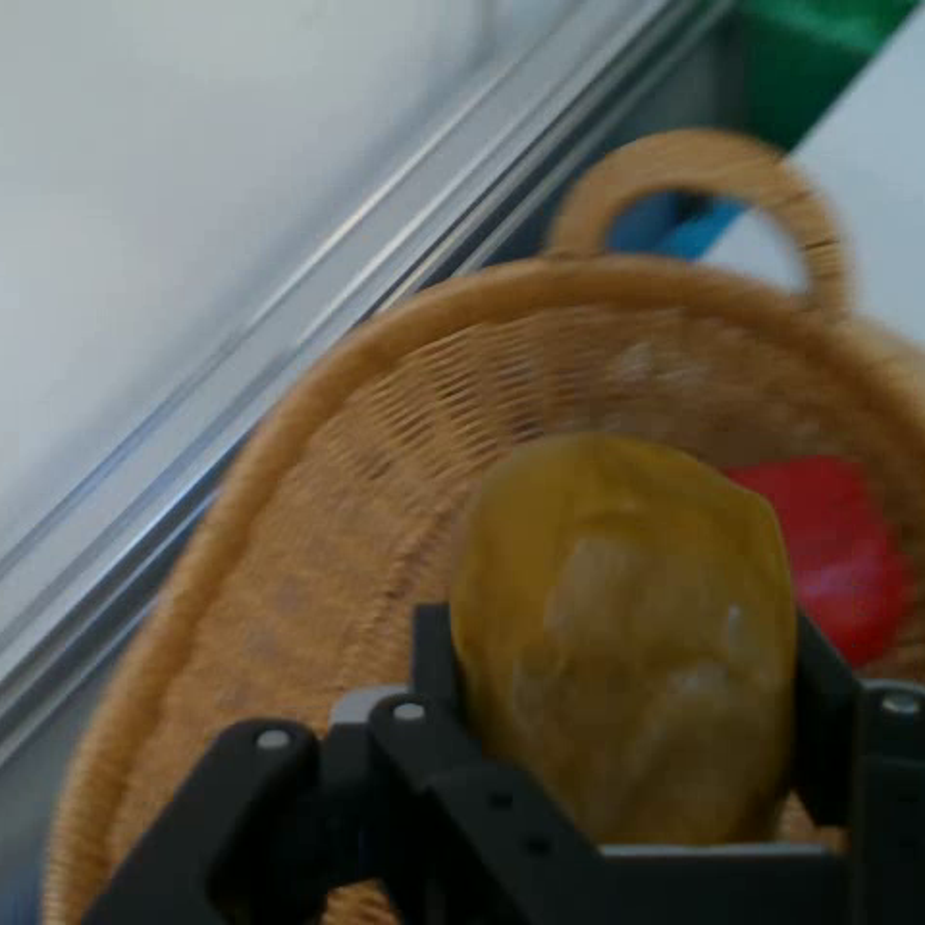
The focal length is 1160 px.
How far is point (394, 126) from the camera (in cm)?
64.0
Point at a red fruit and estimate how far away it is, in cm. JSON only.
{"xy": [848, 567], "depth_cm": 37.3}
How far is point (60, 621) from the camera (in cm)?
53.8
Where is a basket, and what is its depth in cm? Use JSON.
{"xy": [326, 534], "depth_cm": 45.9}
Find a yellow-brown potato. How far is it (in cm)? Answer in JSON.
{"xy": [623, 596], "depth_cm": 14.7}
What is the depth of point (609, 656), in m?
0.144
